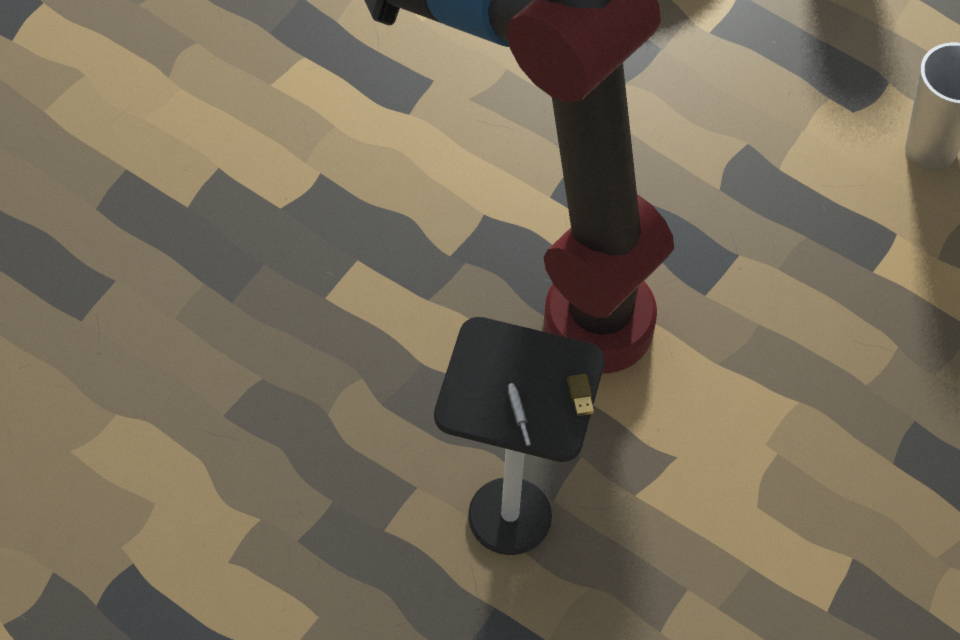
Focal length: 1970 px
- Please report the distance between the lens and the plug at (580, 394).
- Close to 1.39m.
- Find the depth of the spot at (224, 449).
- About 1.62m from the camera.
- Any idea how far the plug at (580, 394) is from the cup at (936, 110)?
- Somewhere around 0.50m.
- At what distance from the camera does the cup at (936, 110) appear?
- Around 1.70m.
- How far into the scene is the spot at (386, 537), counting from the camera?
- Roughly 1.58m from the viewpoint.
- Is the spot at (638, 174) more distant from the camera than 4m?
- No
